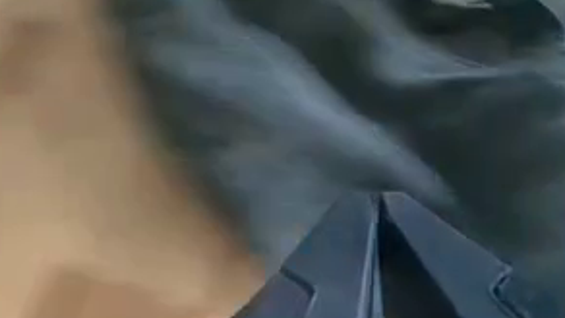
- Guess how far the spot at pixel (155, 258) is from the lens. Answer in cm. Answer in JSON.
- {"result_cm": 16.5}
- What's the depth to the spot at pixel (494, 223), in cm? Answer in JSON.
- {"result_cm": 17.0}
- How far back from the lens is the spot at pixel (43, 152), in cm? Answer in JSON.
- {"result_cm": 17.3}
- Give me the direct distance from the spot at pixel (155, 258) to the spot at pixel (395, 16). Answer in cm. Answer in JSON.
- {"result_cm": 10.0}
